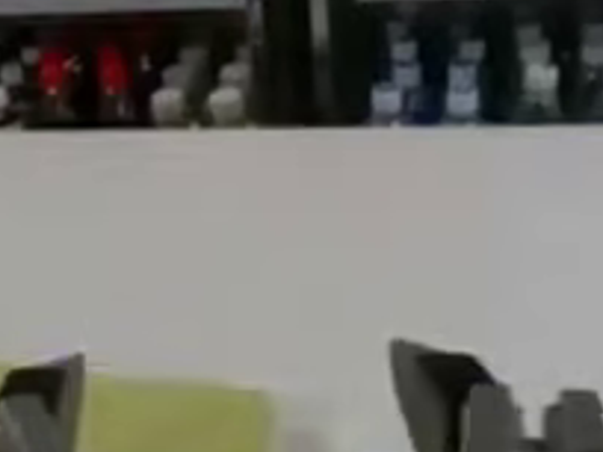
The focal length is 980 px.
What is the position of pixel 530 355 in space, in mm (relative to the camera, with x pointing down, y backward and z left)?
(50, -396, -88)

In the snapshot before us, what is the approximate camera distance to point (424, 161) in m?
0.523

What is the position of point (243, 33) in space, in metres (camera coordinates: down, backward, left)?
(-0.249, -1.257, 0.077)

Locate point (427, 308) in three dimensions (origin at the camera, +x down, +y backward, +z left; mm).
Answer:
(34, -424, -52)

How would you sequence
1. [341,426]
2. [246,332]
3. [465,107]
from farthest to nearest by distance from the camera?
[465,107]
[246,332]
[341,426]

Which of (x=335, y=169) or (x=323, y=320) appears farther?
(x=335, y=169)

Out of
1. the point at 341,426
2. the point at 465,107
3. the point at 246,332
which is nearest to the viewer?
the point at 341,426

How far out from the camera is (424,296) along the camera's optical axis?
1.410ft

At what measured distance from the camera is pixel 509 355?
39.7 centimetres

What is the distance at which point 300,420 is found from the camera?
37.4cm

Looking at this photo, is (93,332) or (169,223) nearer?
(93,332)

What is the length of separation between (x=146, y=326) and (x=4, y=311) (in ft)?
0.226

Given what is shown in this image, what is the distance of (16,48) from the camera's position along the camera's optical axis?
4.244 ft

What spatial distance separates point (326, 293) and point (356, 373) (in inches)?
2.05

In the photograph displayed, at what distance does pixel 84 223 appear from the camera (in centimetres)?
49.6

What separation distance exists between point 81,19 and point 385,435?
39.00 inches

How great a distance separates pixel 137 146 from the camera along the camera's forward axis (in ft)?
1.827

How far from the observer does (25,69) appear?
1223 mm

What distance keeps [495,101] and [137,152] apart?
658 mm

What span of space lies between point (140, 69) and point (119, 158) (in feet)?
2.117

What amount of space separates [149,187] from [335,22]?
512 millimetres

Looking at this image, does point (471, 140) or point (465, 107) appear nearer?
point (471, 140)

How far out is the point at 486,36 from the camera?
3.977ft
